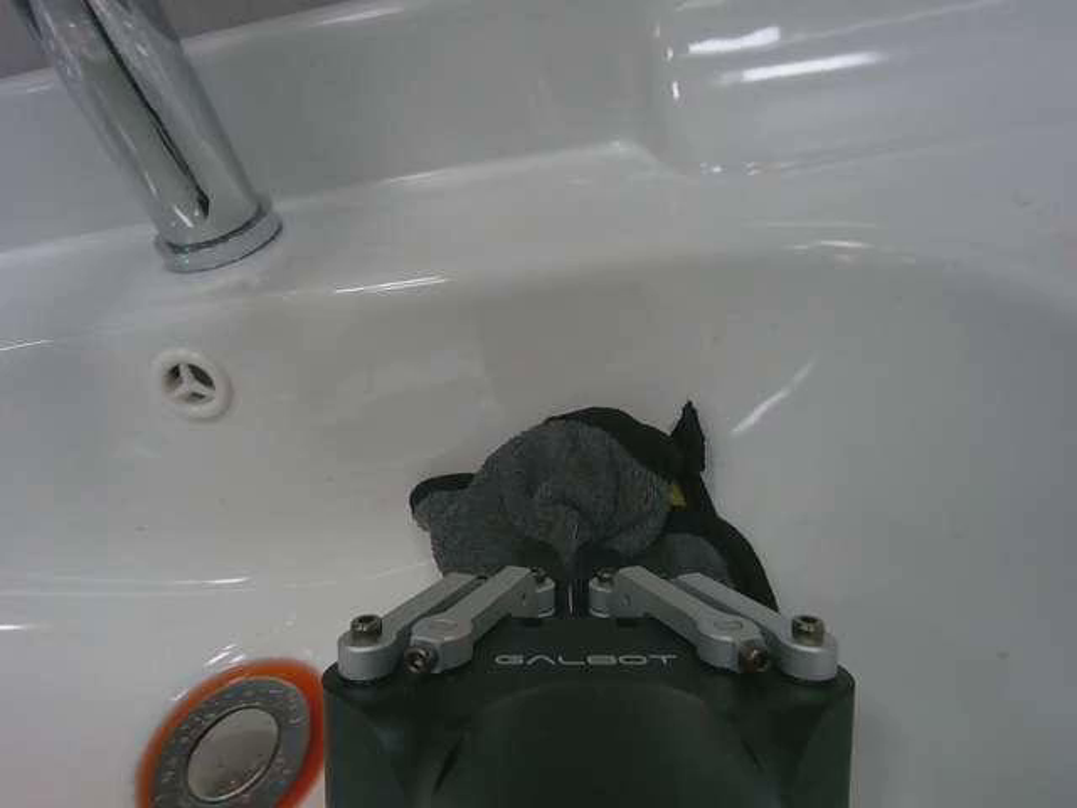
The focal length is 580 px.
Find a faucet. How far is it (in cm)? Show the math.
Location: (153, 135)
Opposite edges: (105, 143), (200, 86)
Size in the image = √((200 − 105)² + (143 − 86)²) = 111 px
Physical size ≈ 4.1 cm
Depth = focal length × physical size / size in the image = 580 × 4.1 / 111 = 21.4 cm
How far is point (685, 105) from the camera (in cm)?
24.3
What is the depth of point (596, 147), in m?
0.261
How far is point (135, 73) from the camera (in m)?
0.207
